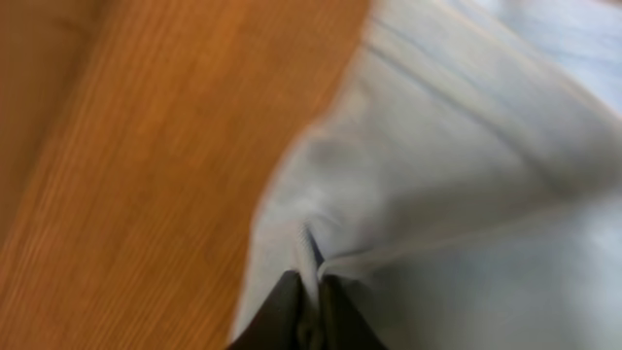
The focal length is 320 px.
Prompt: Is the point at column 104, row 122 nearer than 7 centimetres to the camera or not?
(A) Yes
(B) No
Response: B

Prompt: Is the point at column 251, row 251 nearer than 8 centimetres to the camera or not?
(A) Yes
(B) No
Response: B

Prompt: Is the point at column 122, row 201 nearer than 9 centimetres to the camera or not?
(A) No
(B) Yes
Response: A

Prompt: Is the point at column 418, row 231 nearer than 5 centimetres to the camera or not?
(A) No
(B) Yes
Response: A

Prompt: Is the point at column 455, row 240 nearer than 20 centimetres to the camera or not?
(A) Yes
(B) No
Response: A

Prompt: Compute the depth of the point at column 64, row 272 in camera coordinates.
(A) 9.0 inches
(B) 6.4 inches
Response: B

